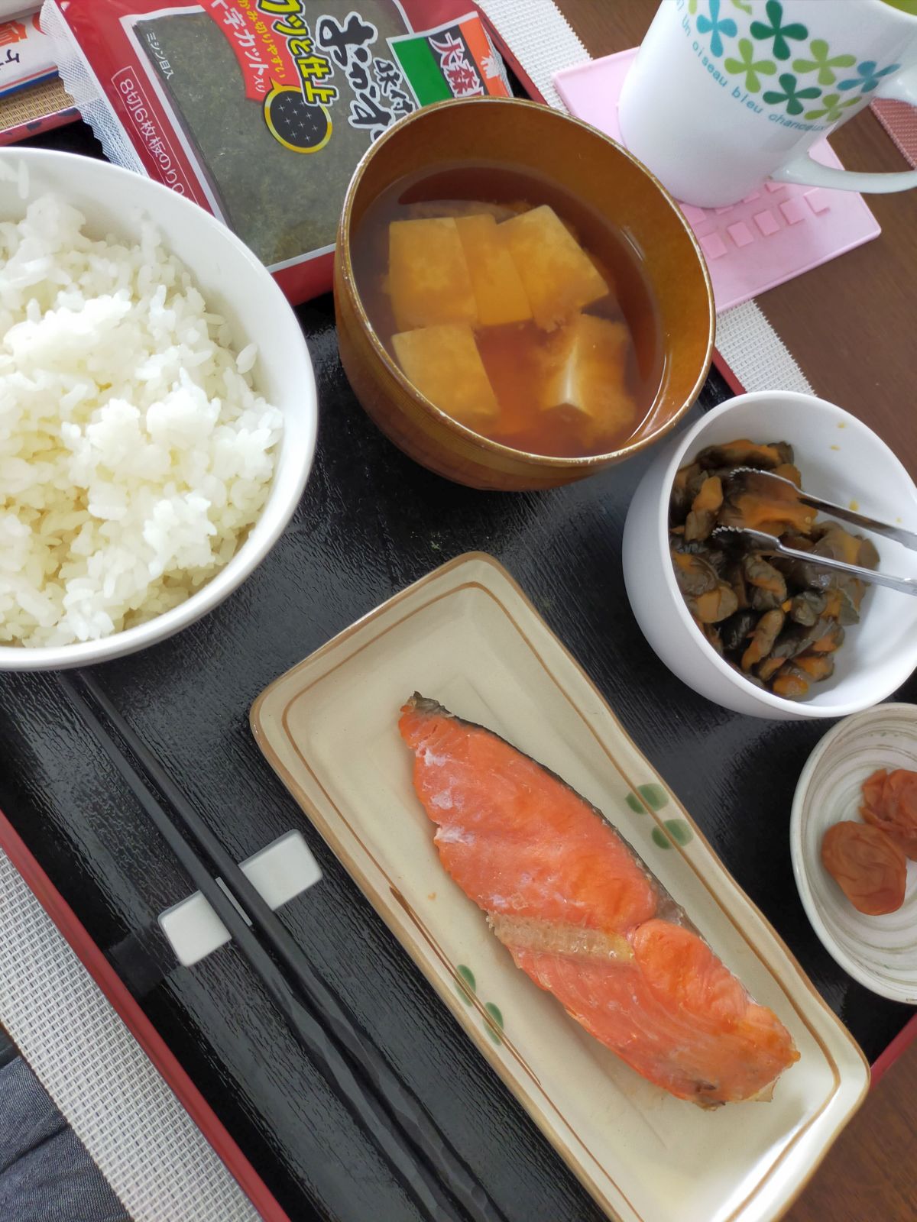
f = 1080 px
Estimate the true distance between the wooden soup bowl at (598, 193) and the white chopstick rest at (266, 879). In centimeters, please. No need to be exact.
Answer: about 21 centimeters
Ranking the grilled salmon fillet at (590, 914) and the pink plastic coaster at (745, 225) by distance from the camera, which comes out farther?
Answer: the pink plastic coaster
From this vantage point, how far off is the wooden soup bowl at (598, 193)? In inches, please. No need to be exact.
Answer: about 12 inches
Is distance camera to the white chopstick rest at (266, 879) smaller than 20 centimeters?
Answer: no
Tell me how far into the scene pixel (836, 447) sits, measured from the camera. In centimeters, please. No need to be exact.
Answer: about 32 centimeters
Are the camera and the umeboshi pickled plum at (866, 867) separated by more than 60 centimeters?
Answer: no
